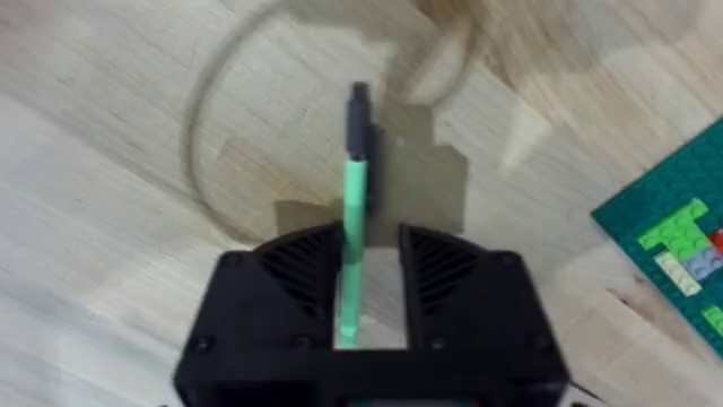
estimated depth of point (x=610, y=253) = 21 centimetres.
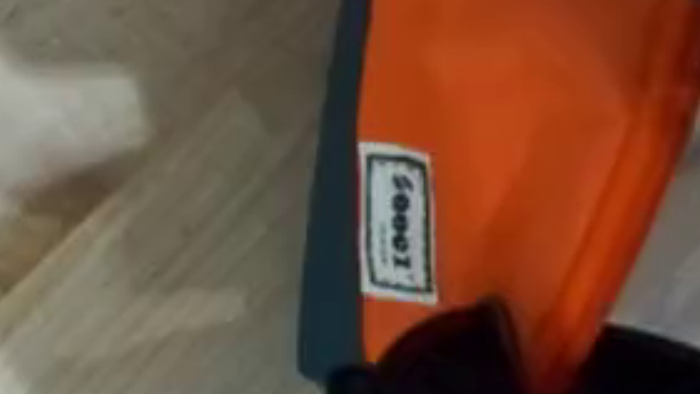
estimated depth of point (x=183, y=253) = 24 centimetres.
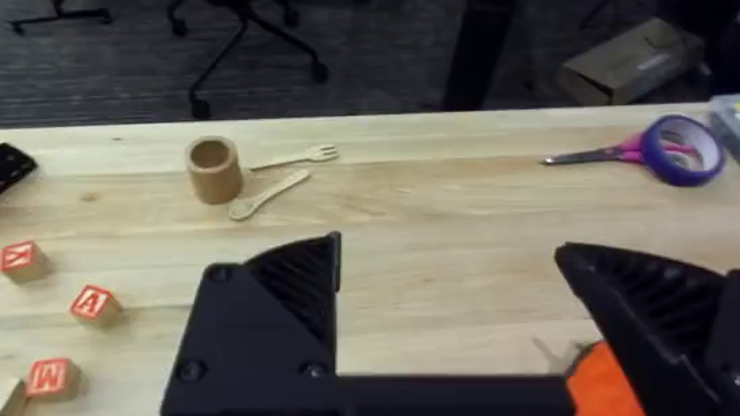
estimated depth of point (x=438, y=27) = 225 centimetres.
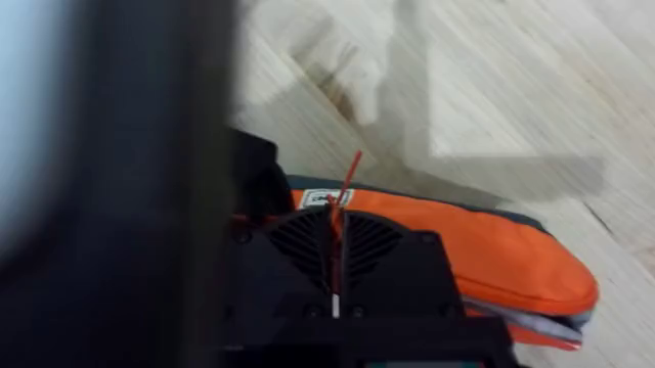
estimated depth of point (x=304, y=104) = 31 centimetres.
